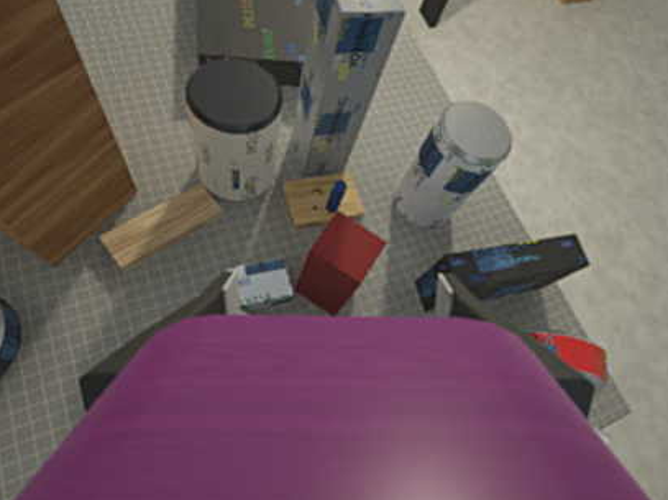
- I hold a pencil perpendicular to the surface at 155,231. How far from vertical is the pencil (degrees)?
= 0
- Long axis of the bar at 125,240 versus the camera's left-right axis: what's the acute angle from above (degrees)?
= 40
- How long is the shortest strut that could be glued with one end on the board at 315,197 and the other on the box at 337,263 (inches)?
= 1.3
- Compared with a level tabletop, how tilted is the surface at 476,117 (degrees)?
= 0
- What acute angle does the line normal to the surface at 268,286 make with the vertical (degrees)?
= 0
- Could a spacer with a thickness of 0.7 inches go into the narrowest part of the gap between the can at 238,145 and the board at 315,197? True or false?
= false
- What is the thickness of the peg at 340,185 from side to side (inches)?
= 0.5
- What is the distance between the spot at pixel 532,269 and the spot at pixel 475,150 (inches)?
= 4.6
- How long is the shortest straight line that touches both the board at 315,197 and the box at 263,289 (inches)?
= 1.6
